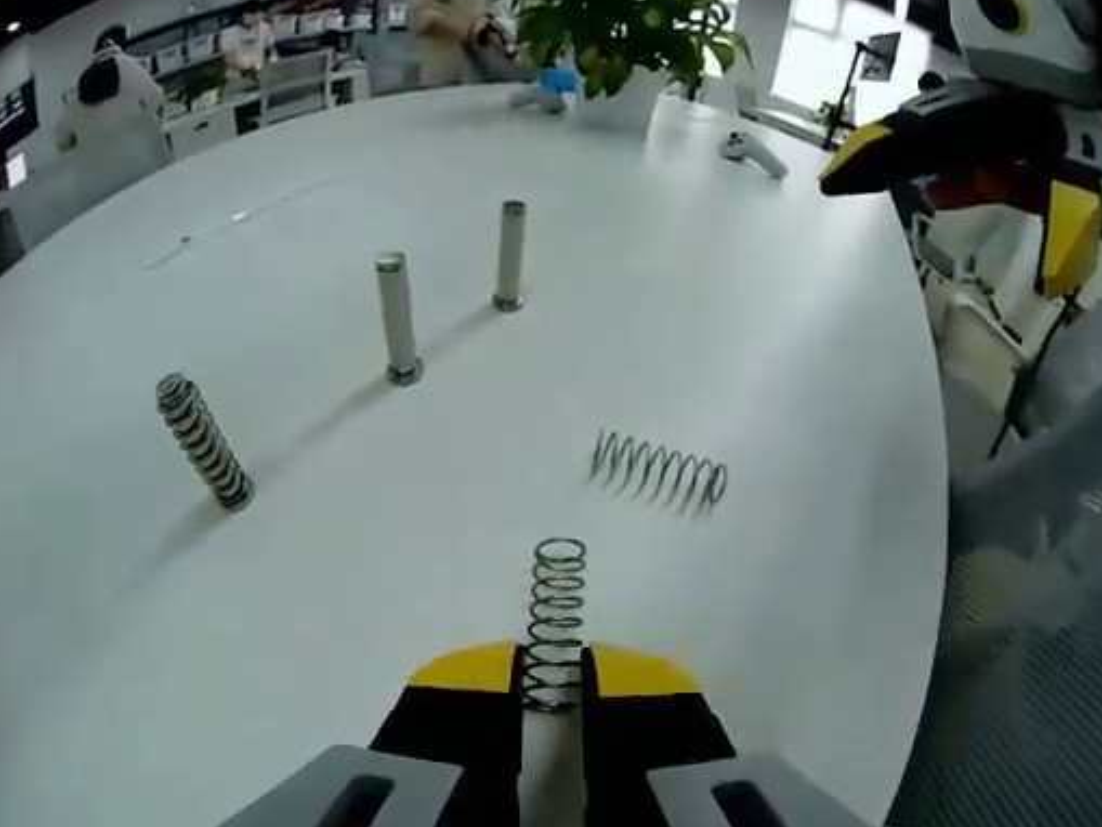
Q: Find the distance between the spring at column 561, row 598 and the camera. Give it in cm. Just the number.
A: 13.8
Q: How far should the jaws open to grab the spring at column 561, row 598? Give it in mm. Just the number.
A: 17
